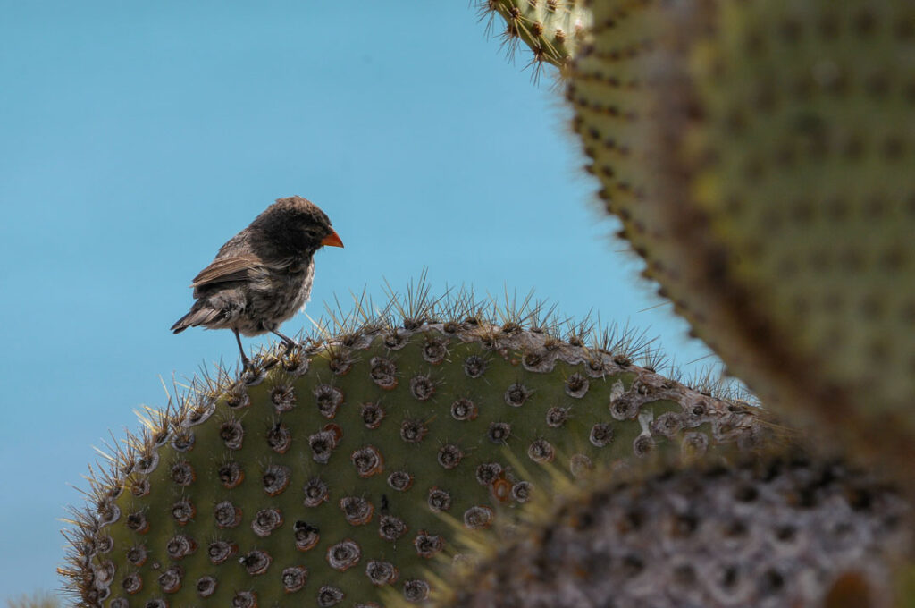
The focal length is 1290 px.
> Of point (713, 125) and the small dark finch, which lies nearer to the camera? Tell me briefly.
Point (713, 125) is nearer.
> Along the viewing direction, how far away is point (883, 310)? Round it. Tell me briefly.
14 inches.
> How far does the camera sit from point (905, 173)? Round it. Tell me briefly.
About 14 inches from the camera.
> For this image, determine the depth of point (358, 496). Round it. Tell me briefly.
Depth: 20 inches.
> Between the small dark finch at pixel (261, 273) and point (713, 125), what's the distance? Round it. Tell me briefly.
That's roughly 16 inches.
